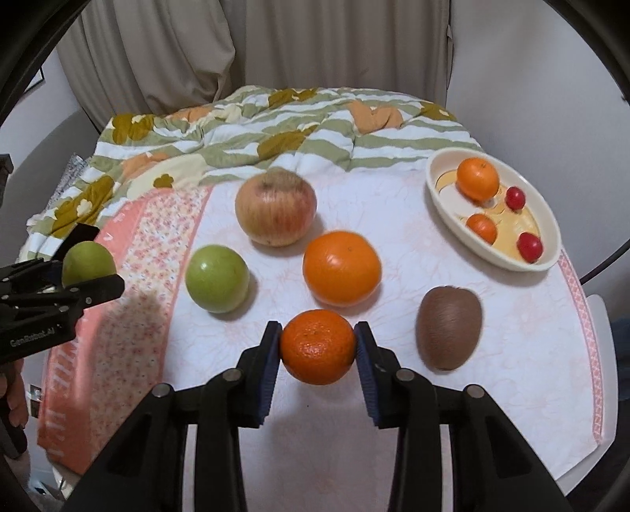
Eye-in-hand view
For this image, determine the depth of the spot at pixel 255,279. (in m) About 0.21m from the camera.
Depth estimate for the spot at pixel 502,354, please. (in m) It's about 0.16m away.
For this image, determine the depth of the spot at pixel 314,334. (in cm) The depth is 11cm.
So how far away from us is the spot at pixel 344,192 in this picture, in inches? It's roughly 10in from the lens.
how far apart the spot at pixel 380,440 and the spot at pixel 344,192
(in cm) About 25cm.
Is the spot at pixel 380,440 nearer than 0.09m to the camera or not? no
